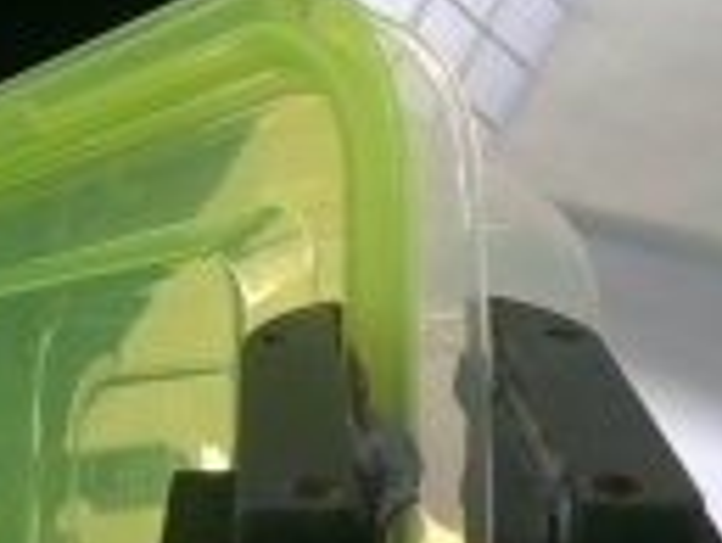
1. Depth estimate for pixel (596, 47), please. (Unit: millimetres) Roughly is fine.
404 millimeters
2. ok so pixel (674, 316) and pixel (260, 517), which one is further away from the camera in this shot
pixel (674, 316)
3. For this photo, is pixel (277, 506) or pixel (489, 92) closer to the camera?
pixel (277, 506)
